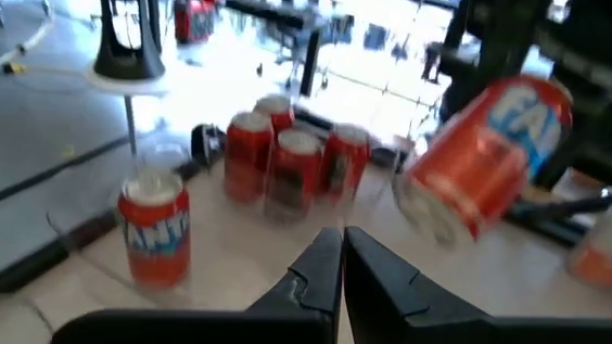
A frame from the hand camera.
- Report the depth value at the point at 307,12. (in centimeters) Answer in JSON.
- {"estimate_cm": 213}
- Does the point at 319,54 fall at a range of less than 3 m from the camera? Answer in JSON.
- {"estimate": true}
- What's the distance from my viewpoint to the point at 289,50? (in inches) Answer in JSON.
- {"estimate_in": 145}
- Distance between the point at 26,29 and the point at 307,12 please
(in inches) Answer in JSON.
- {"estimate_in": 112}
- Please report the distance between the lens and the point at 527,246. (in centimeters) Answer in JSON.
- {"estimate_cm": 56}
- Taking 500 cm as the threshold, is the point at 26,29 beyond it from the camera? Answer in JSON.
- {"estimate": false}
